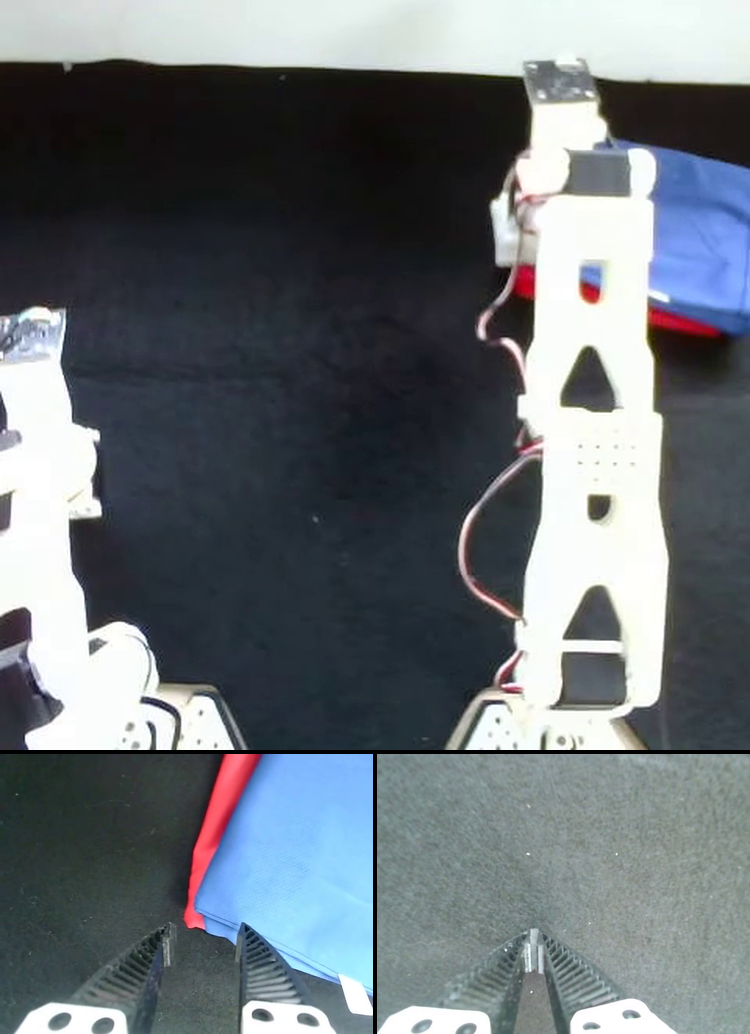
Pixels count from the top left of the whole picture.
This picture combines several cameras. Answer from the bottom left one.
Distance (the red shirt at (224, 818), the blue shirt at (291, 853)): 1.8 inches
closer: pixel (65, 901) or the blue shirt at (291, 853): the blue shirt at (291, 853)
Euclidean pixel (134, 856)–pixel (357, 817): 5.4 inches
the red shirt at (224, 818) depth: 6.7 inches
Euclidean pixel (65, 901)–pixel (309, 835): 6.4 inches
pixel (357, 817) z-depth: 5.9 inches
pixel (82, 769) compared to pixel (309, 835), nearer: pixel (309, 835)
